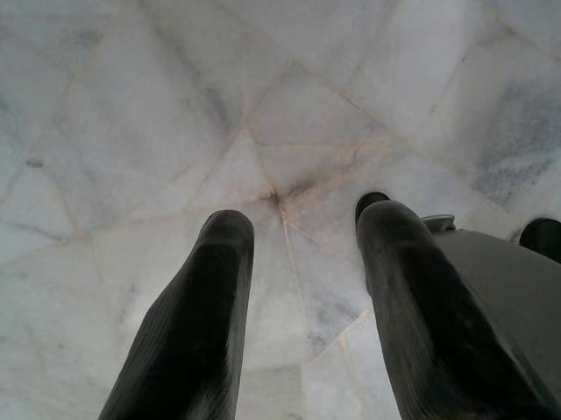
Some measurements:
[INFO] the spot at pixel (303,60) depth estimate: 0.612 meters
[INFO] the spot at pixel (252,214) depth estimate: 0.636 meters
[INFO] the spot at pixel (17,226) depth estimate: 0.679 meters
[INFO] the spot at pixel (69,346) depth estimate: 0.697 meters
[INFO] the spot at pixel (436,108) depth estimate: 0.603 meters
